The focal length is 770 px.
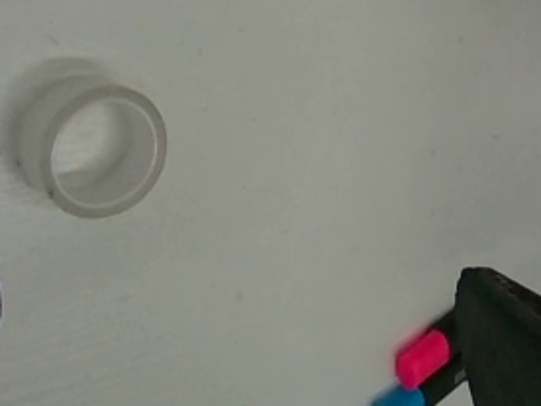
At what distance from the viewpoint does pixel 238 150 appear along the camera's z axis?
0.336m

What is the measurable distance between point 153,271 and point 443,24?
0.202 meters

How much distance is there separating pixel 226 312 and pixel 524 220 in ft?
0.851

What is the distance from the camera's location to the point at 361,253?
420 millimetres

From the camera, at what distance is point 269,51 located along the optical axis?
1.083ft

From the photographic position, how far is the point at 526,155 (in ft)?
1.653

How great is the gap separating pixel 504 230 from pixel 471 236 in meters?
0.039

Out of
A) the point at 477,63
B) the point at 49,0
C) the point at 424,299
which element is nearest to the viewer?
the point at 49,0

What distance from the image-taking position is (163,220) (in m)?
0.322

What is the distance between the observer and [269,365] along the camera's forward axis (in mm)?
399

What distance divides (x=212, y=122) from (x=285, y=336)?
0.133m

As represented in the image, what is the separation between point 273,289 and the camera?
0.382 m

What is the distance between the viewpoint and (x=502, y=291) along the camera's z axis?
0.417 feet

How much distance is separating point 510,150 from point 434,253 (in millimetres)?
86

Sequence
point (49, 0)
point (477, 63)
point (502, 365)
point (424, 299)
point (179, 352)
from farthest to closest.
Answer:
point (424, 299), point (477, 63), point (179, 352), point (49, 0), point (502, 365)

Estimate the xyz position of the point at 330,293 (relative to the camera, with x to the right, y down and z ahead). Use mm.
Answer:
(32, 48, 413)

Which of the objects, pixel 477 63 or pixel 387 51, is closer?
pixel 387 51

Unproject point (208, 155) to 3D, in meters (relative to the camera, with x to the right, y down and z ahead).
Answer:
(-0.026, -0.020, 0.327)

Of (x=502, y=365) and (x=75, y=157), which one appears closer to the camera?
(x=502, y=365)

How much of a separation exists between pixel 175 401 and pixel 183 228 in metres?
0.088

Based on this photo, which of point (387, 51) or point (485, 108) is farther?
point (485, 108)

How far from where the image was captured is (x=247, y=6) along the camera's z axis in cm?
31.5

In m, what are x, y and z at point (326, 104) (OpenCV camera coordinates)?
(0.026, -0.046, 0.364)
